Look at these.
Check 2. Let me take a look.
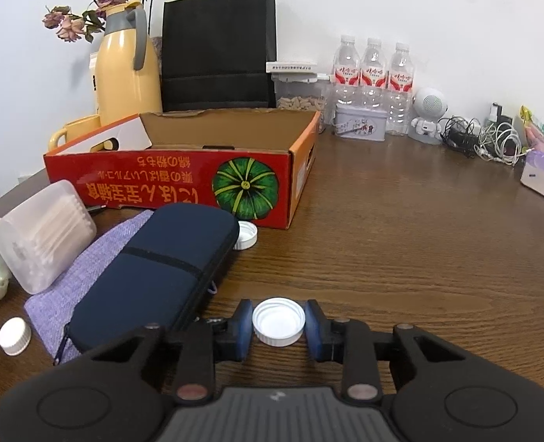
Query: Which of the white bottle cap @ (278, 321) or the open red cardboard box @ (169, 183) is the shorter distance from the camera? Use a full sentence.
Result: Of the white bottle cap @ (278, 321) and the open red cardboard box @ (169, 183), nearest the camera position is the white bottle cap.
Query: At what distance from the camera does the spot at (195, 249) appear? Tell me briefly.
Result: The depth of the spot at (195, 249) is 7.1 inches.
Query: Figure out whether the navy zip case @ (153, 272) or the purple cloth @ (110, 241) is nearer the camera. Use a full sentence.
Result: For the purple cloth @ (110, 241) versus the navy zip case @ (153, 272), closer to the camera is the navy zip case.
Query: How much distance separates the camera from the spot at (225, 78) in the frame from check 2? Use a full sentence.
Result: Seen from the camera, the spot at (225, 78) in the frame from check 2 lies at a depth of 22.3 inches.
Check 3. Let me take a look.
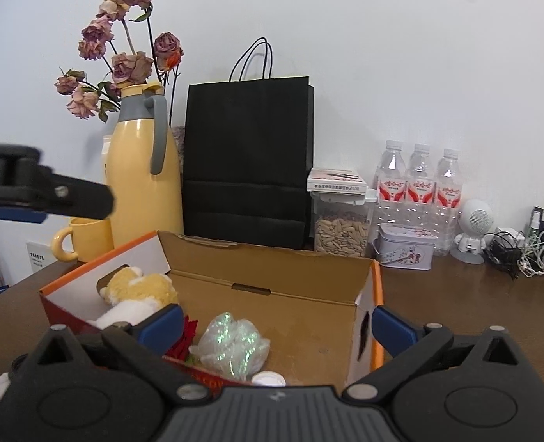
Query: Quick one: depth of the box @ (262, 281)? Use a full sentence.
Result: The estimated depth of the box @ (262, 281) from the camera is 15.6 inches.
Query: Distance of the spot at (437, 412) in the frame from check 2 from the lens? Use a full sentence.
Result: The spot at (437, 412) in the frame from check 2 is at a depth of 1.6 inches.
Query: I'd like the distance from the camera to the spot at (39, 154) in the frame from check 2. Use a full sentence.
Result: The scene depth at the spot at (39, 154) in the frame from check 2 is 35.1 inches.
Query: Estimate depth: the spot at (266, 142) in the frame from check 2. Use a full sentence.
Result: The scene depth at the spot at (266, 142) in the frame from check 2 is 17.7 inches.
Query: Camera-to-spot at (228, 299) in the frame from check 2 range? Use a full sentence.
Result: The camera sees the spot at (228, 299) in the frame from check 2 at a depth of 7.3 inches.
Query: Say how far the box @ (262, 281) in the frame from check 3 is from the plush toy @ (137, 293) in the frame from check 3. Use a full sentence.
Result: The 3D distance between the box @ (262, 281) in the frame from check 3 and the plush toy @ (137, 293) in the frame from check 3 comes to 6.9 inches.
